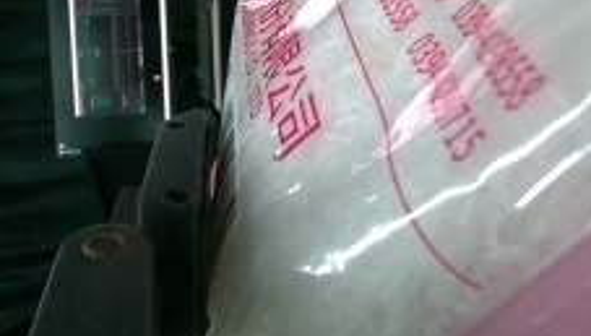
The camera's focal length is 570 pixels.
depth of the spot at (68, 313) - 0.2ft
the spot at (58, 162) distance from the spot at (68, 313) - 6.3ft
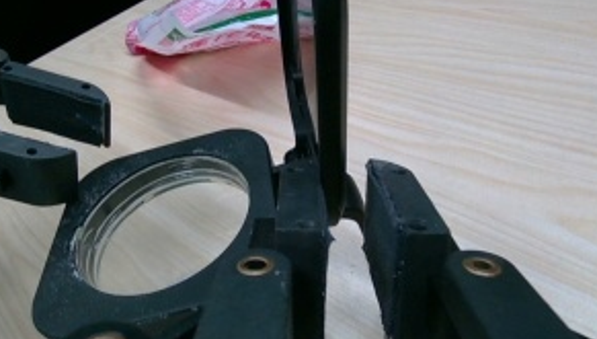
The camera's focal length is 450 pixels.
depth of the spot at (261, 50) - 1.2ft
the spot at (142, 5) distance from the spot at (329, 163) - 1.7ft
